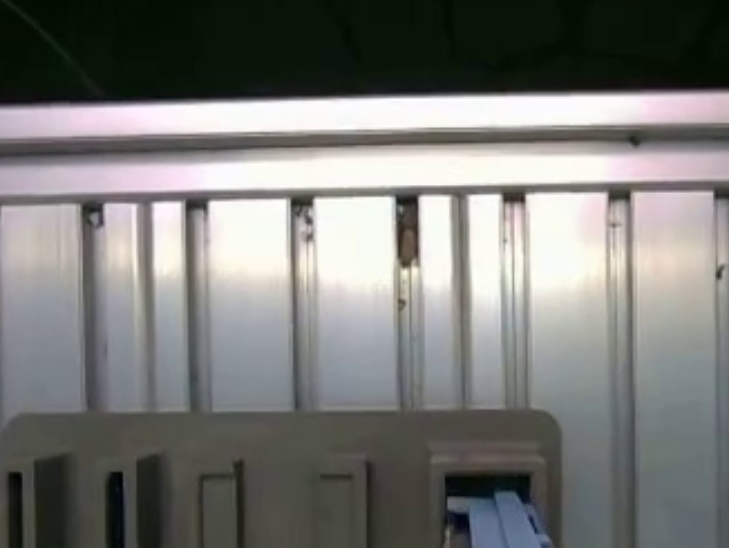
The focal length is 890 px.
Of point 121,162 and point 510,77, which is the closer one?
point 121,162

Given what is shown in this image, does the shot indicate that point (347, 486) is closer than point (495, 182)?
Yes

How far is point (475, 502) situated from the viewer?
0.822ft

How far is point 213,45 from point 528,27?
415 millimetres

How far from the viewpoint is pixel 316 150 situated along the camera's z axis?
1.134 ft

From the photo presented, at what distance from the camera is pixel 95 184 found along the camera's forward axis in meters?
0.352

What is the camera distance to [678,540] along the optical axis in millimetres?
315

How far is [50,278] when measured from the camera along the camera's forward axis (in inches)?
13.85

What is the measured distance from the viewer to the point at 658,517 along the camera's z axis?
12.46 inches

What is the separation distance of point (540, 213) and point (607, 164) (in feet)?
0.102

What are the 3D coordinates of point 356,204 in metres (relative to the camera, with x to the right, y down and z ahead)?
(-0.002, -0.025, 0.342)

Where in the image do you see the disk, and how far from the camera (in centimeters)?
[504,540], 19.6 centimeters

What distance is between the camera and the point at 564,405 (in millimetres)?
325

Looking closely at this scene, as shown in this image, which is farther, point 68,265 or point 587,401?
point 68,265

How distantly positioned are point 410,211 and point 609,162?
0.253ft

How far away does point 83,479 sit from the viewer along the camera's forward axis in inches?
13.09

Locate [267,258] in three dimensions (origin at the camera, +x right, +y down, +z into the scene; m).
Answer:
(-0.036, -0.005, 0.343)

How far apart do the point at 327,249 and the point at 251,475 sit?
0.089 meters
